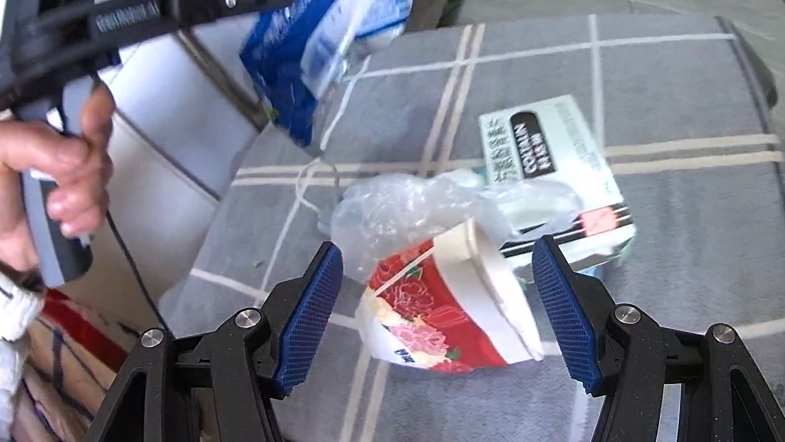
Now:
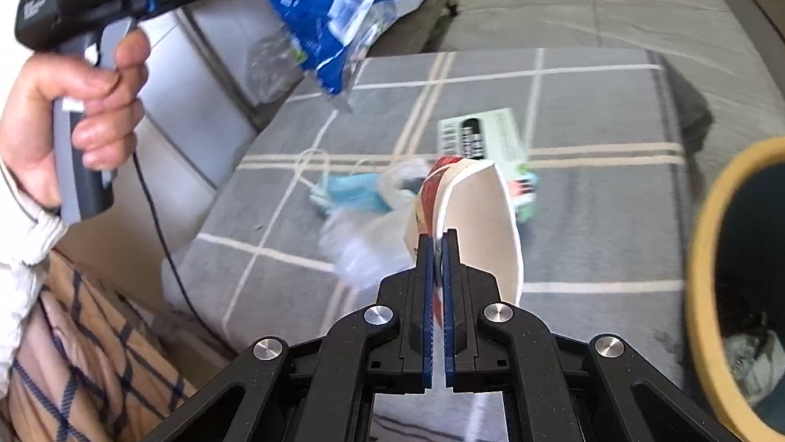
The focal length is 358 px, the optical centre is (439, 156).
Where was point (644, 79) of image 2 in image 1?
[722, 51]
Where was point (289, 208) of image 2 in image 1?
[293, 239]
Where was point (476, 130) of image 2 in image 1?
[534, 129]
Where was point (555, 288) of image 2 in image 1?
hidden
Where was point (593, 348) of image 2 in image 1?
on the gripper
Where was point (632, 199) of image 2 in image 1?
[737, 213]
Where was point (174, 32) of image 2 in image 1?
hidden
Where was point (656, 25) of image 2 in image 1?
out of view
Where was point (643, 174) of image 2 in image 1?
[746, 178]
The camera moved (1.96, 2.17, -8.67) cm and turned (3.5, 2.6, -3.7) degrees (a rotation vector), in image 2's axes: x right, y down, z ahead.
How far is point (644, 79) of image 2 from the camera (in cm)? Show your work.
Match in image 1: (722, 51)
Lens distortion: too large to triangulate
Depth ≈ 32.7 cm
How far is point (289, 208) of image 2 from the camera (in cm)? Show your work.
Match in image 1: (293, 239)
Lens distortion: too large to triangulate
Depth ≈ 35.4 cm
